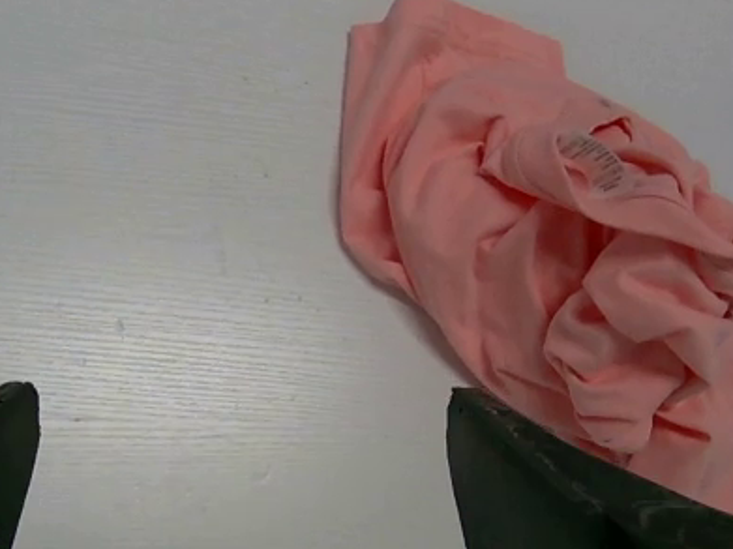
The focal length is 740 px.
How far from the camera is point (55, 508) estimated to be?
12.79 inches

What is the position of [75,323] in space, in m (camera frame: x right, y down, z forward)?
(-0.146, 0.024, 0.354)

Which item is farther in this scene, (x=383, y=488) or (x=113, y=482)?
(x=383, y=488)

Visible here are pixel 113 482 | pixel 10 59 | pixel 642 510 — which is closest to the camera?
pixel 642 510

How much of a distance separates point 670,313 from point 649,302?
0.010 metres

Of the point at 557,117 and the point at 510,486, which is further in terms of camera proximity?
the point at 557,117

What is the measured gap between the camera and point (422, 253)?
400 mm

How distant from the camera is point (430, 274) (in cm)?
40.1

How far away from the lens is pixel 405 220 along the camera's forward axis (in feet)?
1.323

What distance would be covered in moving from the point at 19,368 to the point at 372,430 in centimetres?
18.5

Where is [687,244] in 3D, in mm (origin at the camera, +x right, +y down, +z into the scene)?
(140, -13, 348)

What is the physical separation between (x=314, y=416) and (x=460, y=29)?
0.265m

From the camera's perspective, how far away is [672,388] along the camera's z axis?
14.81 inches

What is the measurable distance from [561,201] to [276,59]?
18.9 centimetres

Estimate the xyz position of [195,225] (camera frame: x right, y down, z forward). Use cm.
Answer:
(-9.3, -2.6, 39.3)

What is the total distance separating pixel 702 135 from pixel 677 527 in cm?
53.2

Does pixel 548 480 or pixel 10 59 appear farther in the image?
pixel 10 59

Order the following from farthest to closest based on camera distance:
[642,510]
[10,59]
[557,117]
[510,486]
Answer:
[557,117] > [10,59] > [510,486] > [642,510]

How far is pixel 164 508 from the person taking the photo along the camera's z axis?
13.54 inches

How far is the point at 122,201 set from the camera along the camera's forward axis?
382mm

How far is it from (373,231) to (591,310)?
4.84 inches

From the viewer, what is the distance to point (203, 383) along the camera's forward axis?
370 mm

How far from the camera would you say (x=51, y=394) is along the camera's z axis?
0.339m
